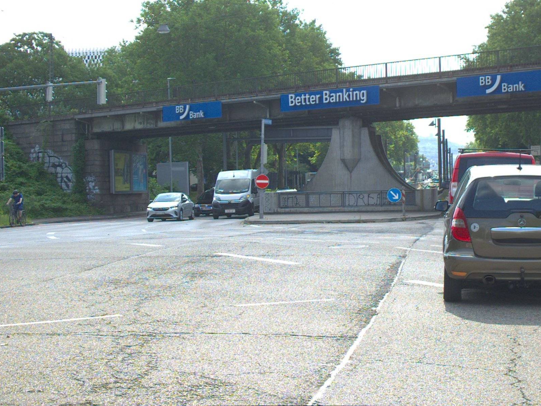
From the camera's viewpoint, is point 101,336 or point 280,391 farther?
point 101,336

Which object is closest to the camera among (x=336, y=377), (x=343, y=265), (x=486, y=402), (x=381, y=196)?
(x=486, y=402)

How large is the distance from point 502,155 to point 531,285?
1104 cm

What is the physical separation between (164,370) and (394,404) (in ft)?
7.26

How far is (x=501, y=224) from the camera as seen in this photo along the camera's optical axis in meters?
13.3

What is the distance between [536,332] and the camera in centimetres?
1195

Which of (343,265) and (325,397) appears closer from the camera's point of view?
(325,397)

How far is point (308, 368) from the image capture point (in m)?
9.80

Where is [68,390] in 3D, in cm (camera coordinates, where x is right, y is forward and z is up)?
(-157, 902, -145)

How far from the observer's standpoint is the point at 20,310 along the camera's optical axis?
45.6 feet

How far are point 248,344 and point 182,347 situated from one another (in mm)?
628

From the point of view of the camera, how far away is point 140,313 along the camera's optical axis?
1350cm

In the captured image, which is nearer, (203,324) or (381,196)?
(203,324)

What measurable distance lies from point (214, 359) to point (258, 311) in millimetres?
3204

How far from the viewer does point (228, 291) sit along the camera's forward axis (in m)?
15.6

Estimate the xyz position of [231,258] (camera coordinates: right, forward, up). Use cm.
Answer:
(-71, 2081, -100)

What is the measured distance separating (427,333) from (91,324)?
11.9 feet

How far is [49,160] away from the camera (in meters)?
76.5

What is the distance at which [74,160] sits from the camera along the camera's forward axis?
250ft

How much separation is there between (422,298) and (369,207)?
41.0 meters

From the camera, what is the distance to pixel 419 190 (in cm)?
5922

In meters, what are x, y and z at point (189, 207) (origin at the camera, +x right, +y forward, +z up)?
(-4.08, 58.25, -0.23)

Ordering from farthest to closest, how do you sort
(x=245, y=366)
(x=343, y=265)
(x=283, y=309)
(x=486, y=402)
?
1. (x=343, y=265)
2. (x=283, y=309)
3. (x=245, y=366)
4. (x=486, y=402)
